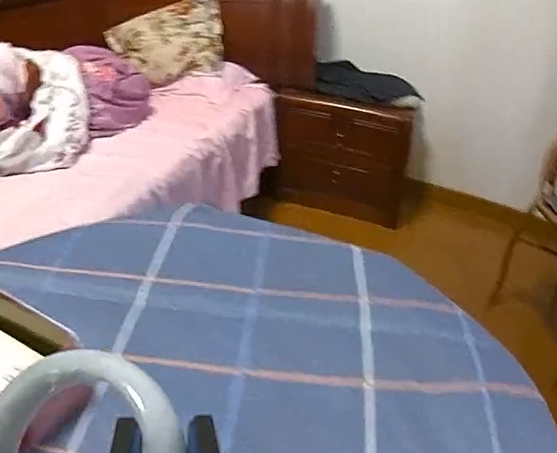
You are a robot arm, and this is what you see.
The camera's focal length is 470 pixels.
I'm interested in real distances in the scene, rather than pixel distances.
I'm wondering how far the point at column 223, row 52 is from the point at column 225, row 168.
about 0.74 m
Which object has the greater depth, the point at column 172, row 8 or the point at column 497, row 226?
the point at column 497, row 226
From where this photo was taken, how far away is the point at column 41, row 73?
about 1.12 m
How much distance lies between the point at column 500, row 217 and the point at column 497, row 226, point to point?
about 0.08 m
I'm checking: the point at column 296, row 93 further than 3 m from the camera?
no
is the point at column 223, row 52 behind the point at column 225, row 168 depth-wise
yes
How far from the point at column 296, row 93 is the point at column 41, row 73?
about 0.97 m
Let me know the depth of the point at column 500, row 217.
about 2.07 m
